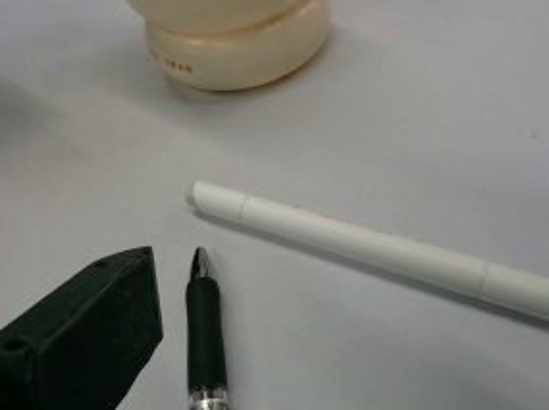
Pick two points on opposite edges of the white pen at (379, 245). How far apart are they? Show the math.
Physical size ≈ 1.2 cm
Endpoints: (373, 266), (383, 233)
Apparent size = √((383 − 373)² + (266 − 233)²) = 34 px
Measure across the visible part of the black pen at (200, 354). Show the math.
Physical size ≈ 1.1 cm
Endpoints: (188, 355), (225, 354)
Apparent size = √((225 − 188)² + (355 − 354)²) = 37 px
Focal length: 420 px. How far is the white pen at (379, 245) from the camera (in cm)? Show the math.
Distance = focal length × physical size ÷ apparent size = 420 × 1.2 ÷ 34 = 14.8 cm
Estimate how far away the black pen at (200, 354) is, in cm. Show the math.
Distance = focal length × physical size ÷ apparent size = 420 × 1.1 ÷ 37 = 12.5 cm
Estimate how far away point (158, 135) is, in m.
0.210
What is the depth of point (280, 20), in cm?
19.7
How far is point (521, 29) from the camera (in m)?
0.226
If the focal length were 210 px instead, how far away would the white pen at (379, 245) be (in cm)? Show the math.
Distance = focal length × physical size ÷ apparent size = 210 × 1.2 ÷ 34 = 7.4 cm
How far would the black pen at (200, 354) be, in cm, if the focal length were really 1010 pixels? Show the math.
Distance = focal length × physical size ÷ apparent size = 1010 × 1.1 ÷ 37 = 30.0 cm
